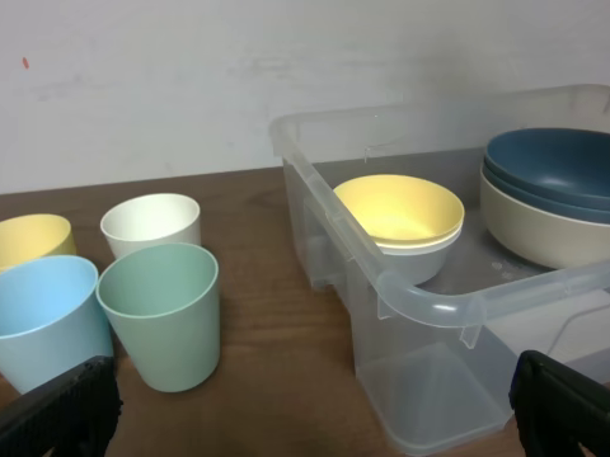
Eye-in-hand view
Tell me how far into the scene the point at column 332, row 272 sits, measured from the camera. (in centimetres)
approx. 37.0 centimetres
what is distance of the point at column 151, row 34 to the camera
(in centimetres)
approx. 50.4 centimetres
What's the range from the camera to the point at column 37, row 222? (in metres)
approx. 0.336 metres
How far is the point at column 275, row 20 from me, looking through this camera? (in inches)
approx. 20.3 inches
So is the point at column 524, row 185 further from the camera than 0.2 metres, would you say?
yes
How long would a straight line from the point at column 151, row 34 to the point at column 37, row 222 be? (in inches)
approx. 11.4 inches
